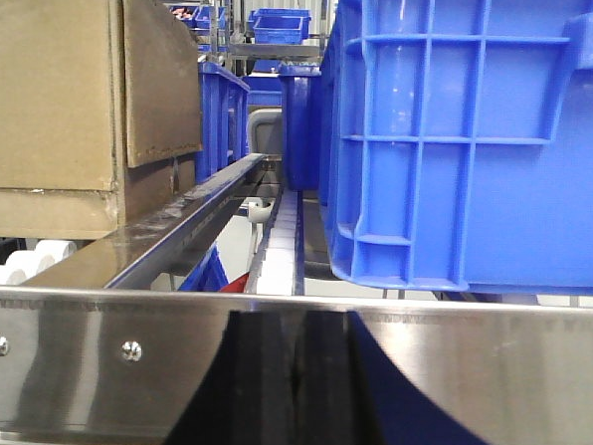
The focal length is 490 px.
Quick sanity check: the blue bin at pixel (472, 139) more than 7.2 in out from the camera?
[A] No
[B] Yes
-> [B] Yes
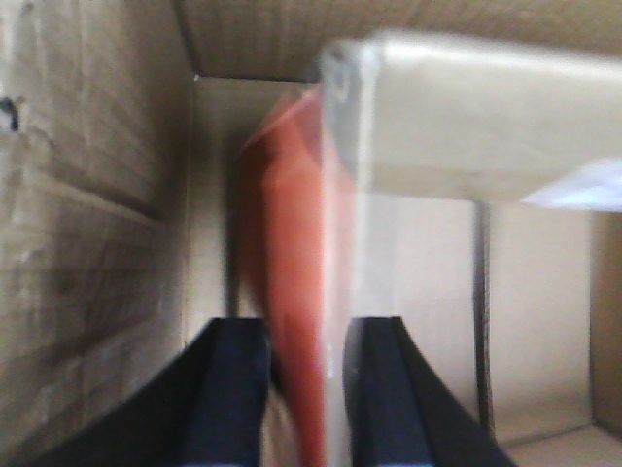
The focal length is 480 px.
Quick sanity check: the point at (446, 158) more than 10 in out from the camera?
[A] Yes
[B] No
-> [B] No
